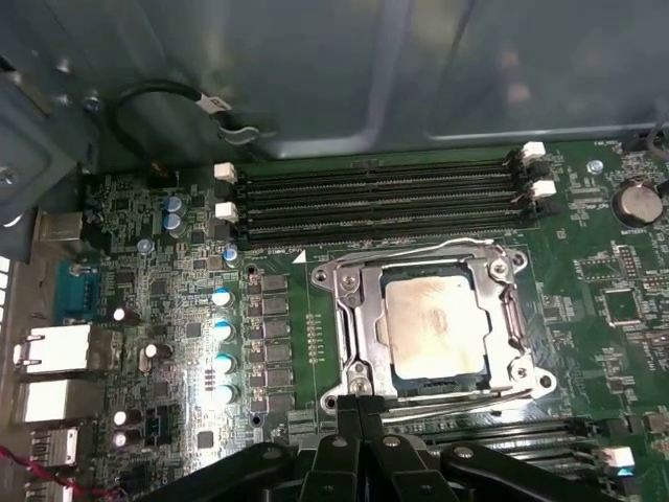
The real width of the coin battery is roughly 2.2 cm.
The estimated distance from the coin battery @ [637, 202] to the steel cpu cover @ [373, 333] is 14.6 cm.
